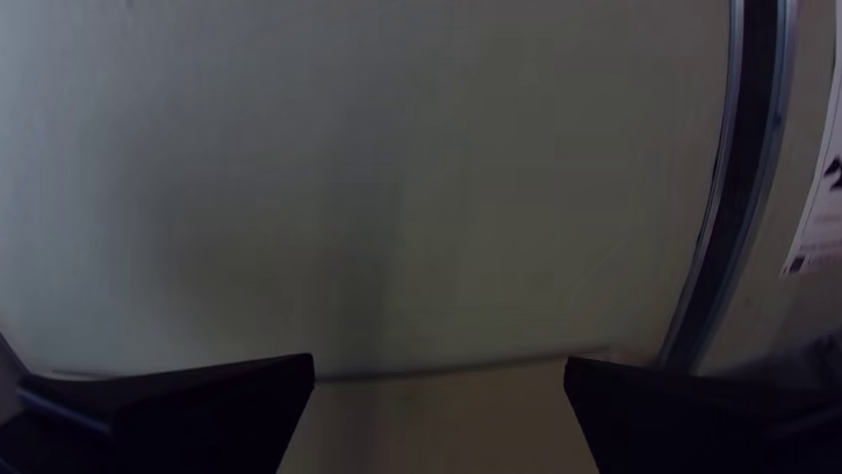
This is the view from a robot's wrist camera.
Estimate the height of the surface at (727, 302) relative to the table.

5.5 centimeters

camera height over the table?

45.0 centimeters

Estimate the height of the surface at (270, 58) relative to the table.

43.1 centimeters

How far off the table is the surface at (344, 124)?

35.0 centimeters

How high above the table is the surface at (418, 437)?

0.0 centimeters

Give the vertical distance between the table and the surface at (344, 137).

33.6 centimeters

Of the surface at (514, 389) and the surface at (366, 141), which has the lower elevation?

the surface at (514, 389)

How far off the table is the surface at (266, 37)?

45.5 centimeters

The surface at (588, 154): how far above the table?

29.7 centimeters

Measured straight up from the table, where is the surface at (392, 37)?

43.0 centimeters

